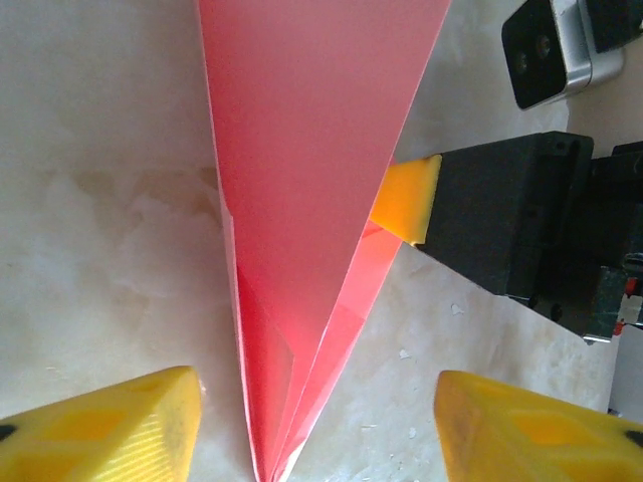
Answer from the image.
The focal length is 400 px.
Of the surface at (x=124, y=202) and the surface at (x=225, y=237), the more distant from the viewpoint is the surface at (x=225, y=237).
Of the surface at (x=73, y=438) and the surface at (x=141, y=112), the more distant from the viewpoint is the surface at (x=141, y=112).
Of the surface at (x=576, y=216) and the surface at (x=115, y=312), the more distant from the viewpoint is the surface at (x=576, y=216).
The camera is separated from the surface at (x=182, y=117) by 12 cm.
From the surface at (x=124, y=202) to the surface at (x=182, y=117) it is 3 cm.
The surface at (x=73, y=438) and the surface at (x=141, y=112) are 9 cm apart.
